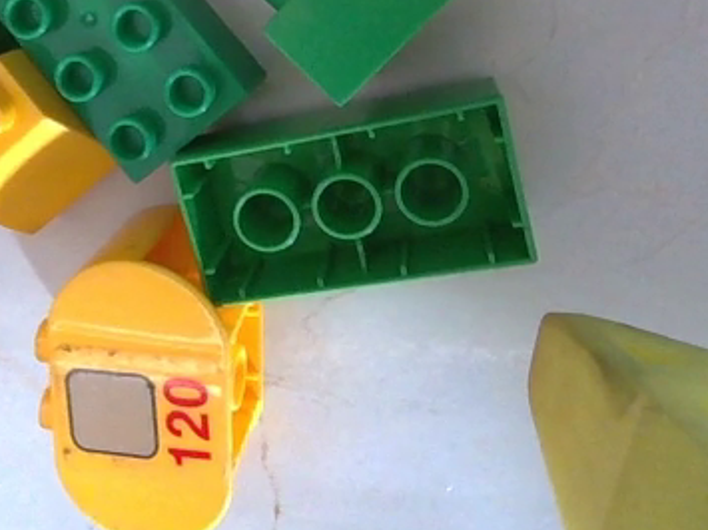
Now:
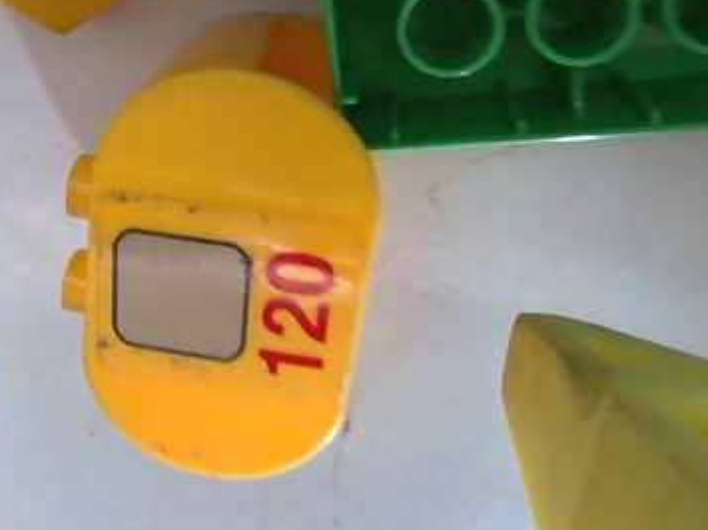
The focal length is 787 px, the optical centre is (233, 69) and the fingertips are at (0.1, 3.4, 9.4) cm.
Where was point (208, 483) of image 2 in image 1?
out of view
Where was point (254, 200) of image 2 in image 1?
[148, 345]
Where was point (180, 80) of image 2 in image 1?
[93, 269]
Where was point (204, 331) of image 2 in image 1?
[131, 437]
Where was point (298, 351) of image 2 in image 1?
[193, 448]
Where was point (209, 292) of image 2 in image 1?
[130, 409]
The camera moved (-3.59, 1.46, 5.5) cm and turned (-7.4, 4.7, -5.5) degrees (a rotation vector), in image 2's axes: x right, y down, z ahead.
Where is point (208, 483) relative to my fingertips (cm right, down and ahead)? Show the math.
In image 1: out of view, so can't triangulate
Estimated depth ≈ 15.6 cm
Right of the camera = (x − centre x) × depth ÷ focal length = (208 − 233) × 15.6 ÷ 787 = -0.5 cm
Down from the camera = (y − centre y) × depth ÷ focal length = (483 − 69) × 15.6 ÷ 787 = 8.2 cm
From the fingertips = (right, down, depth) − fingertips = (-0.5, 8.2, 15.6) − (0.1, 3.4, 9.4) = (-0.6, 4.8, 6.2) cm
Between the fingers? no
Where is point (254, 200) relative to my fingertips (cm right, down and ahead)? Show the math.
In image 1: (148, 345)
Lens distortion: small
Corrected for the turn = (148, 345) rotated by (7.4, -4.7, 5.5) degrees = (65, 226)
Shift in x = 65 − 254 = -189 px
Pixels from centre = 65 − 233 = -168 px
Depth = (focal length × move right − pixels from centre × move ahead) ÷ shift = (787 × (-3.59) − (-168) × 5.5) ÷ (-189) = (-2825.33 − (-924)) ÷ (-189) = -1901.33 ÷ (-189) = 10.1 cm
Right of the camera = (x − centre x) × depth ÷ focal length = (254 − 233) × 10.1 ÷ 787 = 0.3 cm
Down from the camera = (y − centre y) × depth ÷ focal length = (200 − 69) × 10.1 ÷ 787 = 1.7 cm
From the fingertips = (right, down, depth) − fingertips = (0.3, 1.7, 10.1) − (0.1, 3.4, 9.4) = (0.2, -1.7, 0.7) cm
Between the fingers? maybe
